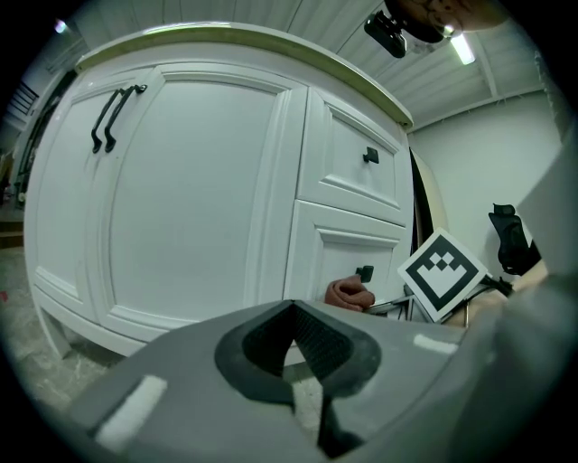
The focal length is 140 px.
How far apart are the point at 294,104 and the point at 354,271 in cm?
29.7

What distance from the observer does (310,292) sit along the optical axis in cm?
18.2

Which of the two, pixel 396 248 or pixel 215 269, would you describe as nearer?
pixel 215 269

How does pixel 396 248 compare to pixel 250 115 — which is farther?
pixel 396 248

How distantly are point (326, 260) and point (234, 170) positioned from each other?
0.578ft

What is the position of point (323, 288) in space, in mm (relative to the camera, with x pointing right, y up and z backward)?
(52, -87, -196)

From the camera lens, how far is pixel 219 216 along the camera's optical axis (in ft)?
0.486

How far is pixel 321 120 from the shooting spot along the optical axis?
188mm

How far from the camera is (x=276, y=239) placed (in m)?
0.167

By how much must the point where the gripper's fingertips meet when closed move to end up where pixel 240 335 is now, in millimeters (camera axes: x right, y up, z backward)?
(-33, 0, 53)

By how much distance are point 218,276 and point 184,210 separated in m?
0.087

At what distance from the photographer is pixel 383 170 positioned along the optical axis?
0.248 m

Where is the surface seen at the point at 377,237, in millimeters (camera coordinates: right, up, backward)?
(163, -12, -228)

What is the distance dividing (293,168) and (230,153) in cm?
8.5

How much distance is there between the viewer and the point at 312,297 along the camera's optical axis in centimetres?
18.4

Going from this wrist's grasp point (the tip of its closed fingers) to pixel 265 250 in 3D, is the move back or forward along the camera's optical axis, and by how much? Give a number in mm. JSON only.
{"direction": "forward", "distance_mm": 53}

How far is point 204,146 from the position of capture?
0.138 meters

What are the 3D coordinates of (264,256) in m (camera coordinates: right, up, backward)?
(-0.031, -0.031, -0.163)

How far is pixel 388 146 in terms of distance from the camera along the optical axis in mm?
250

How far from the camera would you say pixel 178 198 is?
130 millimetres

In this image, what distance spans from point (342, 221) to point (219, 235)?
170mm

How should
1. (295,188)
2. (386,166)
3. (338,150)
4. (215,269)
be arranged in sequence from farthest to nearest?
1. (386,166)
2. (338,150)
3. (295,188)
4. (215,269)

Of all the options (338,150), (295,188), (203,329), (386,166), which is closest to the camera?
(203,329)

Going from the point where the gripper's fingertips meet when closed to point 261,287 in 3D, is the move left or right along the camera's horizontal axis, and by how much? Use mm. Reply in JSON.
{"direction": "left", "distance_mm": 43}

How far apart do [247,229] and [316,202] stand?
0.102m

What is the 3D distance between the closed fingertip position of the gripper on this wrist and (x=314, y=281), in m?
0.083

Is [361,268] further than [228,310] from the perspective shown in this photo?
Yes
